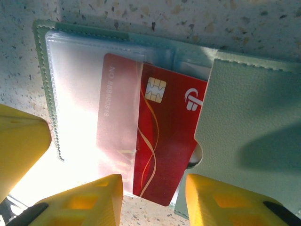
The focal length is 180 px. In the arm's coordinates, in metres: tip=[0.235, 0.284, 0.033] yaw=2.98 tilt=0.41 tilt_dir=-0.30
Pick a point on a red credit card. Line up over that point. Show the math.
Red credit card: pixel (164, 141)
Spot straight below the gripper: (162, 168)
Error right in the picture ≈ 0.001 m
Error up in the picture ≈ 0.017 m
Picture right, in the arm's axes = (cos(yaw), sin(yaw)) = (cos(2.98), sin(2.98)) = (-0.987, 0.161)
Picture up, in the arm's axes = (-sin(yaw), cos(yaw)) = (-0.161, -0.987)
Move = error right * picture right + error up * picture up = 0.001 * (-0.987, 0.161) + 0.017 * (-0.161, -0.987) = (-0.004, -0.017) m
Target = tip + move = (0.235, 0.284) + (-0.004, -0.017) = (0.231, 0.267) m
Length of the move = sqrt((-0.004)^2 + (-0.017)^2) = 0.017 m
Lined up before moving (within 0.02 m)? 0.017 < 0.02, so yes
